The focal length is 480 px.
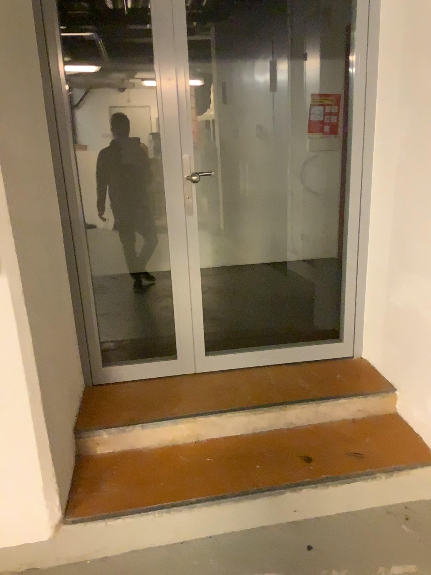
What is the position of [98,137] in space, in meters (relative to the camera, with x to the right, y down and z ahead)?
(-0.56, -0.69, 2.29)

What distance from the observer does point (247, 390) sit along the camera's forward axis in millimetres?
2395

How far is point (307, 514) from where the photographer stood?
1.93 m

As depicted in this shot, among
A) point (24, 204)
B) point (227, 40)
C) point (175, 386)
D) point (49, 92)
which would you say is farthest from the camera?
point (227, 40)

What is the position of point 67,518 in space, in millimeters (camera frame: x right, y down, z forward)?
(-553, 892, 1789)

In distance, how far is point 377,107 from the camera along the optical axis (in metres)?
2.23

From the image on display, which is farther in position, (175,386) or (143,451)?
(175,386)

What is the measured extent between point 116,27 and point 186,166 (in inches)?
94.7

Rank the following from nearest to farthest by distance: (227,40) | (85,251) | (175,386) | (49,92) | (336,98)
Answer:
(49,92) → (85,251) → (175,386) → (227,40) → (336,98)

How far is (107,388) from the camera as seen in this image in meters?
2.49

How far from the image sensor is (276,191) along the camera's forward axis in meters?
4.60

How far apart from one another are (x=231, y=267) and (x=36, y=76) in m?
3.02

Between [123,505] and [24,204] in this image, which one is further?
[123,505]

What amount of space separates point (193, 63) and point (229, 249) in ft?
5.63

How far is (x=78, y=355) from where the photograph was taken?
2402 mm

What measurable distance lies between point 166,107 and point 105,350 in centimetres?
151

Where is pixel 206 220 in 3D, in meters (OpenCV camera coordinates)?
(-0.08, -0.59, 4.60)

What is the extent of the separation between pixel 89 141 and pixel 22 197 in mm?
797

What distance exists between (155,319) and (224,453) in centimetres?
155

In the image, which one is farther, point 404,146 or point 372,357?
point 372,357

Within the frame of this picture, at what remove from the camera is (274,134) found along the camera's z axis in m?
4.45

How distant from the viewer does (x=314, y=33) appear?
4.25 meters

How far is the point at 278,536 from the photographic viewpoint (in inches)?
73.0
